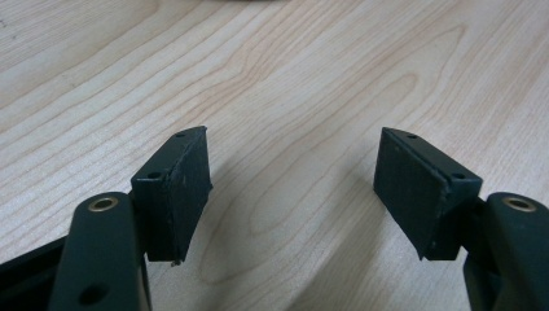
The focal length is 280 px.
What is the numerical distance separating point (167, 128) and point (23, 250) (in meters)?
0.064

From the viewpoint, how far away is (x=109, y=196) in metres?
0.068

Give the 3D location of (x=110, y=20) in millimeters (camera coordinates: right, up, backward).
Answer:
(-84, 70, -143)

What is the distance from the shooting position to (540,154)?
0.117 metres

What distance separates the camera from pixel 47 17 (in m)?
0.142

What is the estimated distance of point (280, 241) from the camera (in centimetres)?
9.9

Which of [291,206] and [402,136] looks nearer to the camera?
[402,136]

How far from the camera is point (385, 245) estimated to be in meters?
0.099

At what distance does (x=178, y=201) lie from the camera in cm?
7.1

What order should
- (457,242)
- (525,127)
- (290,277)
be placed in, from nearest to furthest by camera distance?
1. (457,242)
2. (290,277)
3. (525,127)

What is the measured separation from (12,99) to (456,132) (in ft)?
0.632

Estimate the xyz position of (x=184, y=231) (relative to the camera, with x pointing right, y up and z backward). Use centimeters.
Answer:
(-2.4, -2.0, -7.5)

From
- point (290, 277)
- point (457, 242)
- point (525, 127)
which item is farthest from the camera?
point (525, 127)

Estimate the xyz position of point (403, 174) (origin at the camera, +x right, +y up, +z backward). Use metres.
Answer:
(0.036, -0.005, -0.079)

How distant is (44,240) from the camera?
97mm

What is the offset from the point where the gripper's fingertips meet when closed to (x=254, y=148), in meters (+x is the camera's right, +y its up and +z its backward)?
(-0.018, 0.005, -0.003)

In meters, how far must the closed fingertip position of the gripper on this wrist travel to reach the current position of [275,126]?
0.019

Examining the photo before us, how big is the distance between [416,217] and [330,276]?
0.121 feet

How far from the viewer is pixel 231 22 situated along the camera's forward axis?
0.145 metres

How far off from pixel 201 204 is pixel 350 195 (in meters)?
0.055

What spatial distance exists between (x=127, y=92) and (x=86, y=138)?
0.026m

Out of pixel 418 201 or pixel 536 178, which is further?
pixel 536 178

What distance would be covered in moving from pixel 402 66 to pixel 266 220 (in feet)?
0.326

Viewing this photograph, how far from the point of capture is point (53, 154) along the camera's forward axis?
11.0 centimetres

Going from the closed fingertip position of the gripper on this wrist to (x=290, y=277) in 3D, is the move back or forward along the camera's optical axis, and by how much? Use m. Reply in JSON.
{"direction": "back", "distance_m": 0.018}

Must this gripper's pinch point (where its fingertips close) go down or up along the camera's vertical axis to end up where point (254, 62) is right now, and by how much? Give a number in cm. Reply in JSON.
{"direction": "up", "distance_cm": 4.6}

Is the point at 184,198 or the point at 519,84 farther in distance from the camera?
the point at 519,84
